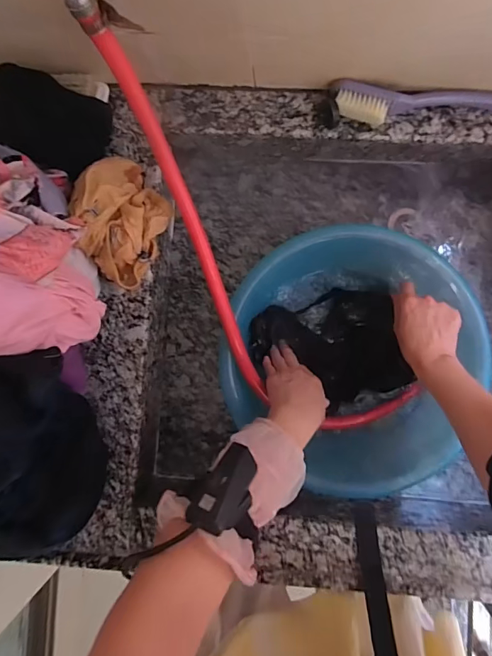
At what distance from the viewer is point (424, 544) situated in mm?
509

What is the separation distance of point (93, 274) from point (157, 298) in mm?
155

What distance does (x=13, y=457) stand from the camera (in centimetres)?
38.9

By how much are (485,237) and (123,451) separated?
2.008 ft

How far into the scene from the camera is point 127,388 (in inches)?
20.87

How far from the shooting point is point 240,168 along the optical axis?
673 millimetres

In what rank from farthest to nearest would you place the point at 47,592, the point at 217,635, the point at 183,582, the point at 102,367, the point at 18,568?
the point at 47,592 > the point at 18,568 > the point at 217,635 > the point at 102,367 > the point at 183,582

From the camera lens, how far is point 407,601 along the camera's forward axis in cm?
51.6

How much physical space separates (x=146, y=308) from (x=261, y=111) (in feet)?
0.946

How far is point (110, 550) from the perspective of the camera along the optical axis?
0.538 meters

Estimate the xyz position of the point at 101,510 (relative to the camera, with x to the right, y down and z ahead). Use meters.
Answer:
(-0.172, 0.214, 0.539)

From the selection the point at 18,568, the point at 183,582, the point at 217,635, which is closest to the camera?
the point at 183,582

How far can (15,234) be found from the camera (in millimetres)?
351

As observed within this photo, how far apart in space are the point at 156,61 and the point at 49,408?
40.4 centimetres

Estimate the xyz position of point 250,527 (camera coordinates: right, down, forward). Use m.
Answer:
(0.006, 0.174, 0.397)

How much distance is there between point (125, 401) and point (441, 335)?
0.408 metres

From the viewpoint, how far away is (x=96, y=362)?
0.534 meters

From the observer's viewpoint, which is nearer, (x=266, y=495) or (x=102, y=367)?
(x=266, y=495)

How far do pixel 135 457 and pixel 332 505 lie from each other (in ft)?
0.944

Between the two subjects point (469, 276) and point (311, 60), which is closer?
point (311, 60)

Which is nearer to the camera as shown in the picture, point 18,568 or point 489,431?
point 489,431

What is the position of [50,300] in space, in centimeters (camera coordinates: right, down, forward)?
(-18.9, -3.1, 41.6)

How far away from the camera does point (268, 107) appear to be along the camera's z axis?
50.4 centimetres
